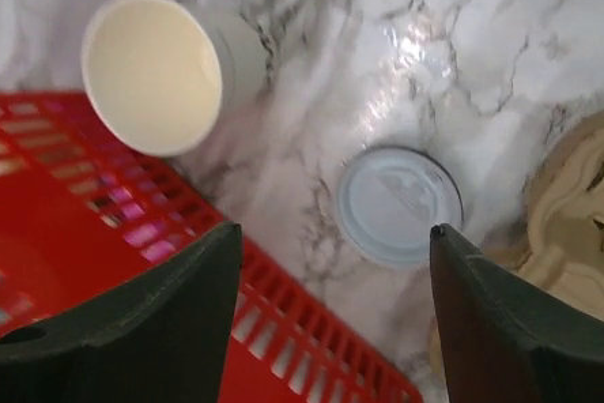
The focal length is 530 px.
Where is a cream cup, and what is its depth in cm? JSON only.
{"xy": [168, 66], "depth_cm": 29.8}
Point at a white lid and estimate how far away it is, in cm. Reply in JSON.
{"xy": [395, 195], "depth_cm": 38.3}
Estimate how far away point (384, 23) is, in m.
0.36
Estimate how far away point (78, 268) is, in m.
0.29
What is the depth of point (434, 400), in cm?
43.6
